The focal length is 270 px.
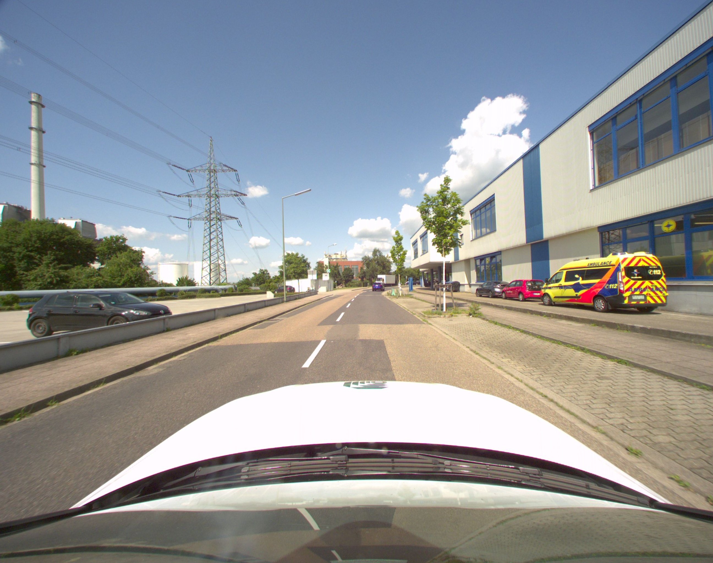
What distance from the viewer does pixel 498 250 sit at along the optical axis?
79.5 feet

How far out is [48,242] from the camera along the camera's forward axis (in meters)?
51.7

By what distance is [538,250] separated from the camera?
19147mm

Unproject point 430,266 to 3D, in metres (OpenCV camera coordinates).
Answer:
(12.11, -2.32, 46.94)

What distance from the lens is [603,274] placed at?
1102cm

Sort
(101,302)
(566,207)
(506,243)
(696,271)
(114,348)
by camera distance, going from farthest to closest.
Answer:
(506,243) → (566,207) → (696,271) → (101,302) → (114,348)

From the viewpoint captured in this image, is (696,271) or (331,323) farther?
(696,271)

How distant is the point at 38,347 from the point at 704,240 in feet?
64.9

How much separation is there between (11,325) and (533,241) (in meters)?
28.3

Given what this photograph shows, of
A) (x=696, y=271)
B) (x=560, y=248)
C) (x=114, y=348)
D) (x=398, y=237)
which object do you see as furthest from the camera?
(x=398, y=237)

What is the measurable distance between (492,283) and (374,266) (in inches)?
2295

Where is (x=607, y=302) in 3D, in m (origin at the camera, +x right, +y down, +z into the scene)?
(10.06, 0.92, 10.92)

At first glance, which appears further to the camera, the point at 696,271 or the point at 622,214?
the point at 622,214

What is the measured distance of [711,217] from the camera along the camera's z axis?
14079 mm

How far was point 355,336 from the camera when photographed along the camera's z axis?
712 cm

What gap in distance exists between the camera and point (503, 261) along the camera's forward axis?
79.1 ft

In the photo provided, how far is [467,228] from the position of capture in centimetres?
3170

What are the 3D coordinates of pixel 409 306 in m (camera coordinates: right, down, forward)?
(2.92, 1.63, 16.30)

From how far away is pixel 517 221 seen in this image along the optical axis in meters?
21.1

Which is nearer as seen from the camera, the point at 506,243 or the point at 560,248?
the point at 560,248

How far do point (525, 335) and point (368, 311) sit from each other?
773cm

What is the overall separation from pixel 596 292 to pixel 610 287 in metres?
0.60

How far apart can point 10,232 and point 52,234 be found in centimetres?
725
